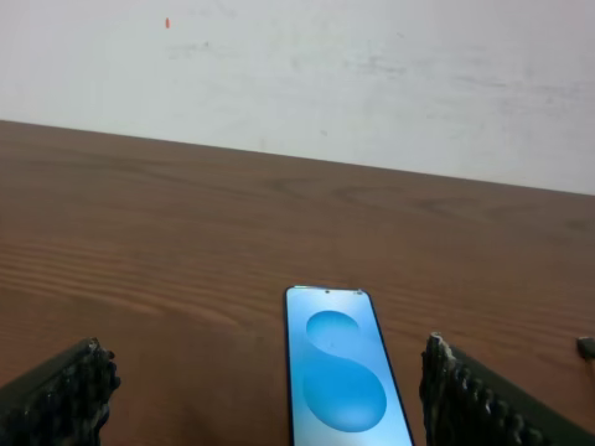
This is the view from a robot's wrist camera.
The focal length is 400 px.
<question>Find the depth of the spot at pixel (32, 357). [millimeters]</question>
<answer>Roughly 265 millimeters.</answer>
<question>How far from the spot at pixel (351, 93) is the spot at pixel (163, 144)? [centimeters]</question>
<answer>Roughly 28.4 centimeters.</answer>
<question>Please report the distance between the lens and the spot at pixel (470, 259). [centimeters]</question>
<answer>Roughly 43.9 centimeters.</answer>
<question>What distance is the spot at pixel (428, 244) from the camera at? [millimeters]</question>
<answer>Roughly 452 millimeters.</answer>
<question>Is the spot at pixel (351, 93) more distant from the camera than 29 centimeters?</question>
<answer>Yes.</answer>
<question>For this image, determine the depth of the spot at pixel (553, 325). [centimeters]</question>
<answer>Roughly 36.6 centimeters.</answer>
